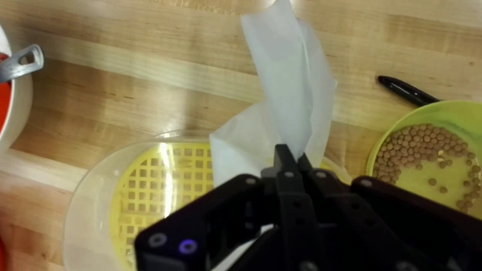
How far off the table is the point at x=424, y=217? It's 159 mm up.
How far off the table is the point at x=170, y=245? Its height is 188 mm.
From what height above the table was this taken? The camera is at 264 mm.
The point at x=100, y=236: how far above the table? Its height is 17 mm.
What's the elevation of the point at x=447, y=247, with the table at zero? It's 166 mm up.
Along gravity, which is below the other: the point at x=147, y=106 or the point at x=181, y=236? It's the point at x=147, y=106.
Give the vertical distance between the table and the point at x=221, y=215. It's 165 mm up.
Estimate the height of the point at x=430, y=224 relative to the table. It's 161 mm up.
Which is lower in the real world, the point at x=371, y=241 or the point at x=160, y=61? The point at x=160, y=61 is lower.
